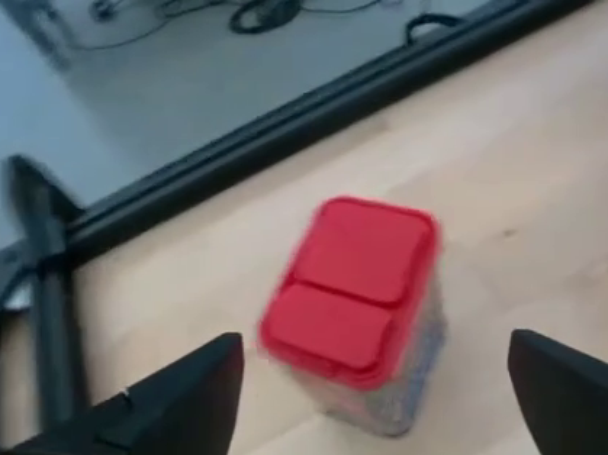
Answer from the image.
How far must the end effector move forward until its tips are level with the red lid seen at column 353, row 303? 4.1 cm along the approach axis.
